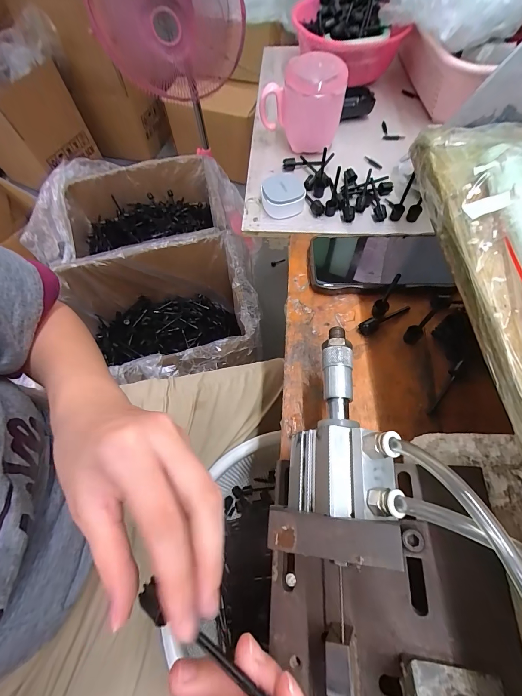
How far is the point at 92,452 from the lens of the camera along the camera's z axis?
0.499ft

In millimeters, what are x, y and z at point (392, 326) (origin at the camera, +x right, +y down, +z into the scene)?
(141, -23, 325)

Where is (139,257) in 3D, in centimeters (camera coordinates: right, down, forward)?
(-29.5, -21.8, 73.8)

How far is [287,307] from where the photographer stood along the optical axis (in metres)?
0.346

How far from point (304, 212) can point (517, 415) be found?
1.127 feet

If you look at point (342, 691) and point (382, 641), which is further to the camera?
point (382, 641)

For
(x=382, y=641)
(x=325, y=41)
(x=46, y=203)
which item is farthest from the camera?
(x=46, y=203)

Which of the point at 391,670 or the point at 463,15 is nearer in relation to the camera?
the point at 391,670

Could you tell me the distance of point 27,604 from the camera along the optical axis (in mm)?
255

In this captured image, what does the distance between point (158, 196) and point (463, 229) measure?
0.959m

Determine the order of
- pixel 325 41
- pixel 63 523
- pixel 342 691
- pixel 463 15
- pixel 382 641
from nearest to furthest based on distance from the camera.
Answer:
pixel 342 691
pixel 382 641
pixel 63 523
pixel 463 15
pixel 325 41

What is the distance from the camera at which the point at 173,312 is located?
88.3 cm

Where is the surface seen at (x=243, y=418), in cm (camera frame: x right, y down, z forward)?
(-2.6, 10.6, 45.5)

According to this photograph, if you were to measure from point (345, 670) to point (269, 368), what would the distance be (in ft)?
1.183

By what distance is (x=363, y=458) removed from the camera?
185 mm

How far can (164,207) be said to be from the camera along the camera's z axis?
92.6 cm

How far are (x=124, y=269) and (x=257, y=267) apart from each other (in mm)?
647

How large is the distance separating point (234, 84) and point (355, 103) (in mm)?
879

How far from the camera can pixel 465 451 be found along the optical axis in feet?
0.750

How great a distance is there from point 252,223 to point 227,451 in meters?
0.318

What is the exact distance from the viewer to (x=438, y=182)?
0.218 metres

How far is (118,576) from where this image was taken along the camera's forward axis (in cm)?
15.0

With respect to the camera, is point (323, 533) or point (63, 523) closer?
point (323, 533)
